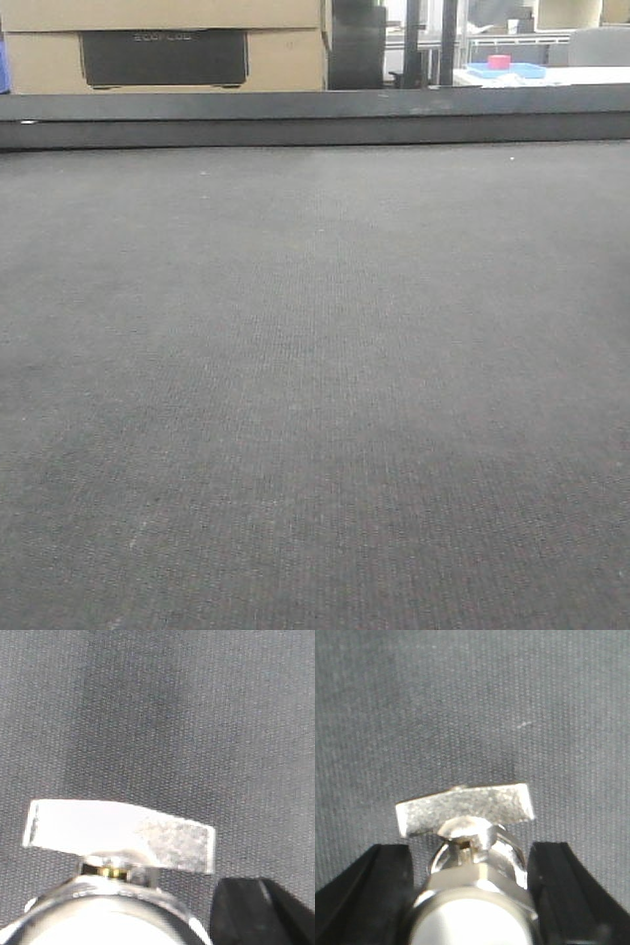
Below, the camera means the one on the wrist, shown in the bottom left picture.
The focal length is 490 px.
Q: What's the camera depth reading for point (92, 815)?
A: 0.121 meters
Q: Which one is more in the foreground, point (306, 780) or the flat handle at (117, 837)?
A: The flat handle at (117, 837)
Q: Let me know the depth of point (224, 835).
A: 0.270 meters
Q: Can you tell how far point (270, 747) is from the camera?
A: 0.278 meters
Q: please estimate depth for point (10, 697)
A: 0.265 meters
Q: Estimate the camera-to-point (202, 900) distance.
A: 0.247 meters
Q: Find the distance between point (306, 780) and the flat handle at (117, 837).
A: 0.179 meters
